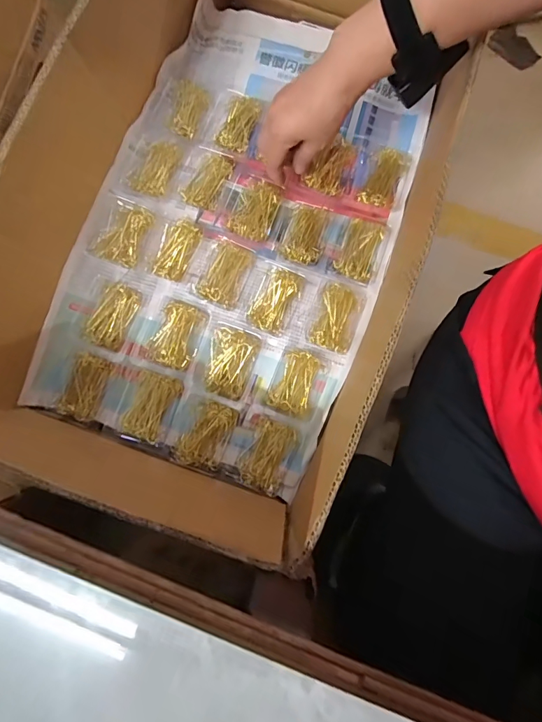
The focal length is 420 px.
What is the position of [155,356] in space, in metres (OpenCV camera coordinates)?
(-0.128, -0.009, 0.481)

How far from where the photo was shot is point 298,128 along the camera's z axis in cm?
37.6

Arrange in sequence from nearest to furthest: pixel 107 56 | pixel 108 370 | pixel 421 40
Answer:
pixel 421 40, pixel 107 56, pixel 108 370

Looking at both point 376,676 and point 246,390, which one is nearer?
point 376,676

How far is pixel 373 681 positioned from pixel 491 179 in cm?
121.8

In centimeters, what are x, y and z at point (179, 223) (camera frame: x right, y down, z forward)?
(-10.4, -16.1, 47.3)

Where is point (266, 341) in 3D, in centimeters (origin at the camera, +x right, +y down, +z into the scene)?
(-0.4, -2.5, 47.1)

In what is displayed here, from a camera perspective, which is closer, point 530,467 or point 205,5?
point 530,467

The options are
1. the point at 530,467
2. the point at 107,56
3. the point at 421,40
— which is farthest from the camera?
the point at 107,56

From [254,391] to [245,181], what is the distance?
25.0cm

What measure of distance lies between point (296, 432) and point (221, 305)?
0.542 feet

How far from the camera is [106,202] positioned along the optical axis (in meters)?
0.495

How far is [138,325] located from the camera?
495 mm

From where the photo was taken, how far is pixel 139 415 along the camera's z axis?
47.9cm

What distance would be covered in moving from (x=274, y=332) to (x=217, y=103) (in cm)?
30.9

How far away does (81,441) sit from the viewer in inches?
17.21

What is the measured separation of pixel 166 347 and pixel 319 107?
0.950ft

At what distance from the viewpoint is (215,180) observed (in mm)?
483

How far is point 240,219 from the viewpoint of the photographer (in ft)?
1.556

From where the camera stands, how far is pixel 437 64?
0.325 meters

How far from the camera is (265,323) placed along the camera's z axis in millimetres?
470

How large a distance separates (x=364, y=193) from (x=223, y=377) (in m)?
0.267

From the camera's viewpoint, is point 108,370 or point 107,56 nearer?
point 107,56
